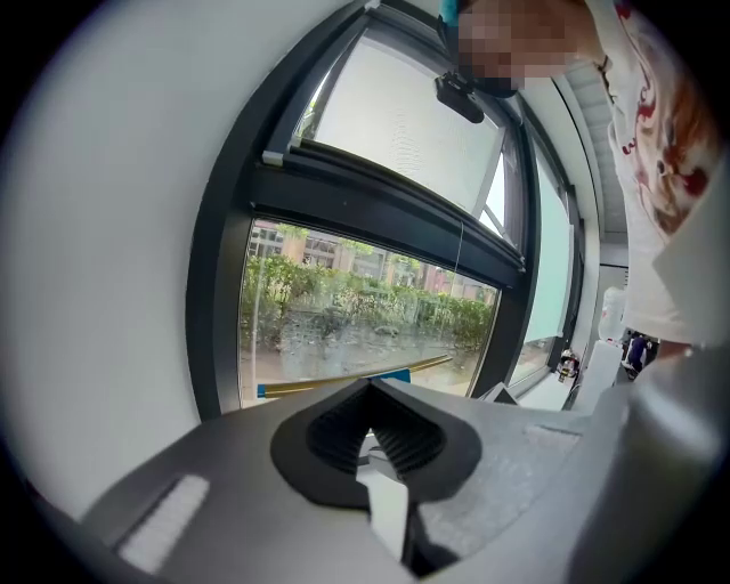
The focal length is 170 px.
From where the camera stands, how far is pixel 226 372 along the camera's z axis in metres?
0.241

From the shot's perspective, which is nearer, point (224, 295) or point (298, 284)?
point (224, 295)

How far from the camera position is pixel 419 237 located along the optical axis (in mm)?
338

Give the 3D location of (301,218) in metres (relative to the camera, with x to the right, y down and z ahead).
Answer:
(-0.123, -0.142, 0.298)

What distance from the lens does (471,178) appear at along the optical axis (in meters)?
0.601

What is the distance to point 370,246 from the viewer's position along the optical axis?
15.87 inches

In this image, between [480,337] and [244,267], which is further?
[480,337]

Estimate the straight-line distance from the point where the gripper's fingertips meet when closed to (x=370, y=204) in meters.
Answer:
0.280

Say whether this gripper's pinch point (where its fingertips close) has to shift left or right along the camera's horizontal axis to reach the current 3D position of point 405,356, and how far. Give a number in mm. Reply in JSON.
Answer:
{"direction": "right", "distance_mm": 108}

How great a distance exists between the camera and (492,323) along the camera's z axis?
2.068 feet

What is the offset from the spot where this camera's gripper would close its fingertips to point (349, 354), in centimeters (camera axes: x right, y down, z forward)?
(-5.3, 10.3, 32.1)

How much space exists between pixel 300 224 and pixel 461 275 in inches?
19.66

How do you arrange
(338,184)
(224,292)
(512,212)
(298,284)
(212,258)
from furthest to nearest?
(512,212), (298,284), (338,184), (224,292), (212,258)

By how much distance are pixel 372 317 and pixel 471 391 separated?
0.646 metres

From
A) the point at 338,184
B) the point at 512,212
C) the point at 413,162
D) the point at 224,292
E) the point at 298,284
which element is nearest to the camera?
the point at 224,292

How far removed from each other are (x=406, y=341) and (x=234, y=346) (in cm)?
43.4

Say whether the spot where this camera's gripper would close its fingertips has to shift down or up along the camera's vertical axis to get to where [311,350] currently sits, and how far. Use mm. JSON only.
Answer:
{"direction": "down", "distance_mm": 84}

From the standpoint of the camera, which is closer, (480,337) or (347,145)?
(347,145)

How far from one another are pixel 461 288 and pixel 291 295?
1.707 feet

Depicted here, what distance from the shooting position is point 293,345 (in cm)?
37.7

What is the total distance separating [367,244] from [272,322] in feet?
0.918

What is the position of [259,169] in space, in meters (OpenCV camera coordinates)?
(-0.172, -0.200, 0.214)

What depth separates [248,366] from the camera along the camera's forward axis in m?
0.338

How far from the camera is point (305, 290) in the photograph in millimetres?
369

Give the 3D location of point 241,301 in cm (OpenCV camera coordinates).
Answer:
(-25.4, 1.6, 30.3)

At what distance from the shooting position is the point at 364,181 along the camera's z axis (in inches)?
10.40

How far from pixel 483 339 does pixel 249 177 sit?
0.897 m
